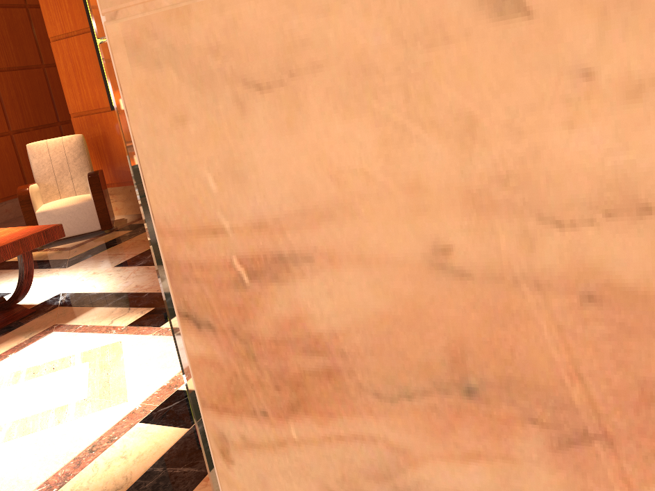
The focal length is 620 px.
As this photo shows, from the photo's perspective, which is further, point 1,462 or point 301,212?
point 1,462

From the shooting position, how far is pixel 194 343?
309 millimetres

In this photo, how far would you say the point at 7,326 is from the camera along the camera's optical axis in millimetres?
3746

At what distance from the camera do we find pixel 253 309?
0.29 meters

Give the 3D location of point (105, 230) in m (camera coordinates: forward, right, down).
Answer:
(5.94, -2.15, -0.14)

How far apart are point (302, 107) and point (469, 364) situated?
12cm

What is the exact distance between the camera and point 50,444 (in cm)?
232

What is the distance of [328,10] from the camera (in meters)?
0.23

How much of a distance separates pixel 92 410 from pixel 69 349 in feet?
2.62

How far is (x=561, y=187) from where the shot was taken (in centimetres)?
21

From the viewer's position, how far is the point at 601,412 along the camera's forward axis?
233 millimetres

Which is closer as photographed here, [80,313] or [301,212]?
[301,212]

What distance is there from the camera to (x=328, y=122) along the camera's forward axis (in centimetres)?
24

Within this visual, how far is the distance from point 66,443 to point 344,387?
2347 mm

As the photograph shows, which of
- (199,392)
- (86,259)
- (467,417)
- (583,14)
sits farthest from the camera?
(86,259)

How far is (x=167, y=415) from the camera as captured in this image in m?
2.37

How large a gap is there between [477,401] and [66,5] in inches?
273

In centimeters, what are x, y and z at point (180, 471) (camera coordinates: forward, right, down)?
(201, -47, 73)

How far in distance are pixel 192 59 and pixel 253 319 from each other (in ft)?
0.39

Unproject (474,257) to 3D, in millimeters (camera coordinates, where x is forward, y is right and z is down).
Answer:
(234, 56, 4)

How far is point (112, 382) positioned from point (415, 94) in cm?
278

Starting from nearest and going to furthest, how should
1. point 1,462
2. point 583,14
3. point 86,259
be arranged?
point 583,14, point 1,462, point 86,259

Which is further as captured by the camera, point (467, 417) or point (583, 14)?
point (467, 417)
